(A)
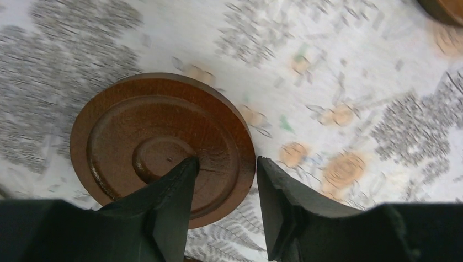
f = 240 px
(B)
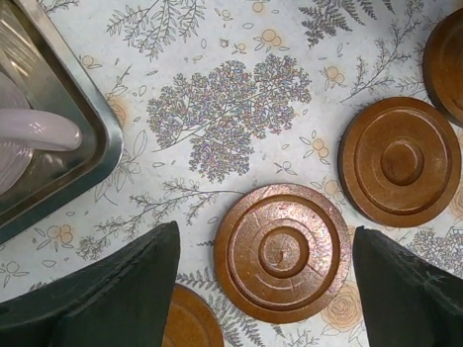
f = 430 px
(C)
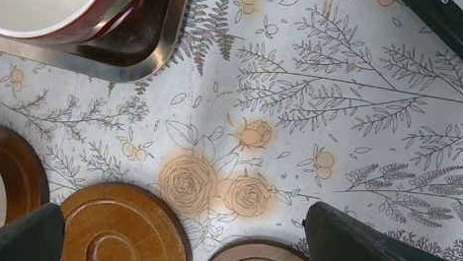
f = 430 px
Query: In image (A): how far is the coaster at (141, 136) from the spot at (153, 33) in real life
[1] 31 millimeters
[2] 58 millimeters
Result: [2] 58 millimeters
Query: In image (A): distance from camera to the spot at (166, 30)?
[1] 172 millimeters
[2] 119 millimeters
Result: [2] 119 millimeters
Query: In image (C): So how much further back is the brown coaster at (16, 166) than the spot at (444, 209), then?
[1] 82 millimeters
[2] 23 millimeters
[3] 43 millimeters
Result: [3] 43 millimeters
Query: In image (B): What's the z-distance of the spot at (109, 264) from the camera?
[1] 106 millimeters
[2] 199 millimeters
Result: [1] 106 millimeters
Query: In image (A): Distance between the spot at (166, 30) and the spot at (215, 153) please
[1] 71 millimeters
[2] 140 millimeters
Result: [1] 71 millimeters
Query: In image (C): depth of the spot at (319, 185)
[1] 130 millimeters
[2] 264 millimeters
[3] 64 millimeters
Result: [2] 264 millimeters
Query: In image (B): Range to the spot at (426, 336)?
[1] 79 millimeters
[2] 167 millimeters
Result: [1] 79 millimeters
